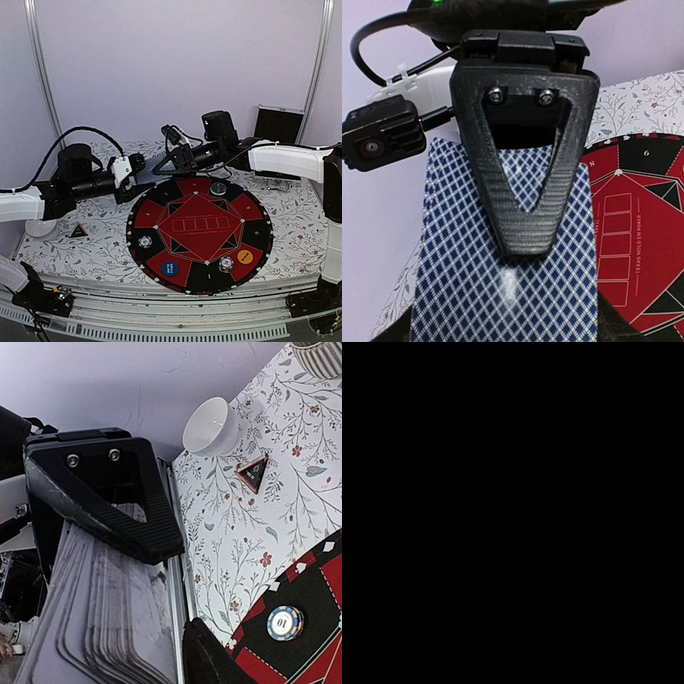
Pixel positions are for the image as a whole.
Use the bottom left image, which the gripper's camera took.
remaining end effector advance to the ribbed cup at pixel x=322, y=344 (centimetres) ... 25.9
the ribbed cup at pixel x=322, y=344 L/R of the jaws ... right
